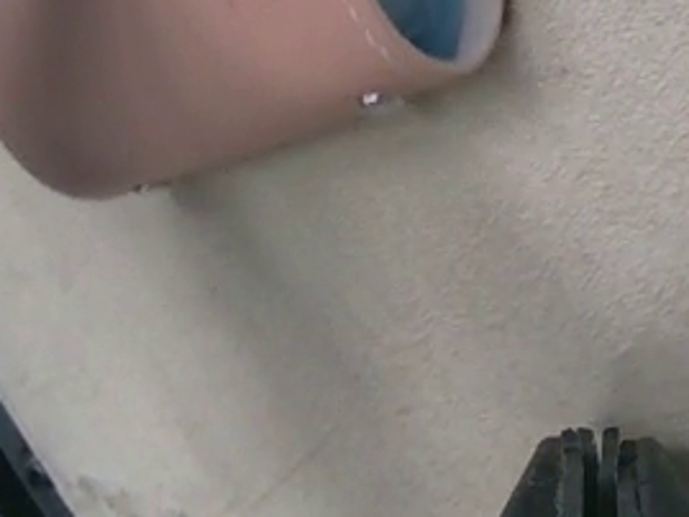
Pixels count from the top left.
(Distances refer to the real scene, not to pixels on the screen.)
<question>what is distance between pixel (178, 116) and pixel (47, 152)</question>
<answer>Approximately 4.4 centimetres.</answer>
<question>Find the distance between pixel (47, 152) and the camera.</question>
<answer>Approximately 21.2 centimetres.</answer>
<question>Can you tell how far pixel (70, 70) is from the camera?</question>
<answer>Approximately 19.5 centimetres.</answer>
<question>what is distance of pixel (285, 157) to the camera</question>
<answer>Approximately 19.9 centimetres.</answer>
<question>Looking at this photo, what's the depth of pixel (121, 142)?</question>
<answer>Approximately 19.3 centimetres.</answer>
